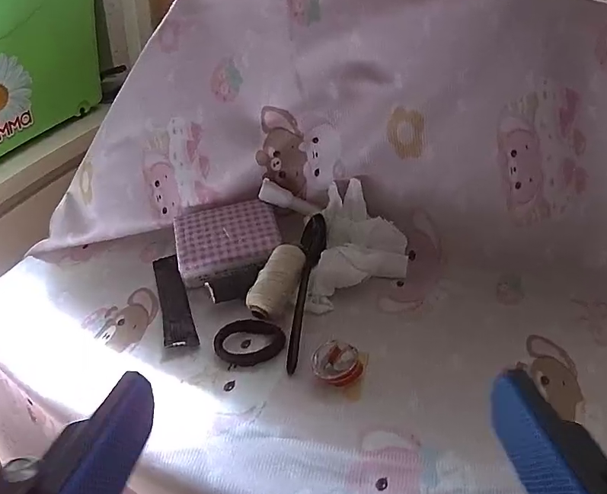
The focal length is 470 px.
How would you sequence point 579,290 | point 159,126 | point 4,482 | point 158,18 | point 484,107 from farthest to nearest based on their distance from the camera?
1. point 158,18
2. point 159,126
3. point 579,290
4. point 484,107
5. point 4,482

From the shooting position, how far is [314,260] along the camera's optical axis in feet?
0.990

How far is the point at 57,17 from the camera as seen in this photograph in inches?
20.60

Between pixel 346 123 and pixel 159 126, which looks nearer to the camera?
pixel 346 123

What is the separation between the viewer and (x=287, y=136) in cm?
30.8

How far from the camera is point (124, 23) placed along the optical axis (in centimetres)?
63.6

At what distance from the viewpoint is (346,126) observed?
30.2cm

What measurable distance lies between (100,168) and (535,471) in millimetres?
360

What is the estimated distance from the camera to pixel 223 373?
0.258m

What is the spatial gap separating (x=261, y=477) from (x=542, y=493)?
0.157m

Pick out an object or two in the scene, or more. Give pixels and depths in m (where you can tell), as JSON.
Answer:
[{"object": "thread spool", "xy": [270, 281]}, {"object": "flat black strip", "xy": [175, 303], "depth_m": 0.309}, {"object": "black ring", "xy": [248, 341]}, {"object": "checked purple pack", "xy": [228, 238], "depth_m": 0.321}, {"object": "small red-and-clear wrapper", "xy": [337, 364]}, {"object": "crumpled white tissue", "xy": [364, 242], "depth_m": 0.315}]

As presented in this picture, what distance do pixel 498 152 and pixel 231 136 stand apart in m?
0.183

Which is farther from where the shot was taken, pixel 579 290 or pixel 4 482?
pixel 579 290

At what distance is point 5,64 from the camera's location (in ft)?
1.560

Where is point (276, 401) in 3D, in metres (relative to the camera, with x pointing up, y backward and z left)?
(-0.082, -0.240, 0.015)

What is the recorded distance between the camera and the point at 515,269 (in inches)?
11.97

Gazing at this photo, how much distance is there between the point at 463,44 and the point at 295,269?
17.3 cm

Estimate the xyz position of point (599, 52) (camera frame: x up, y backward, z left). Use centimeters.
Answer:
(11.6, -22.0, -17.5)
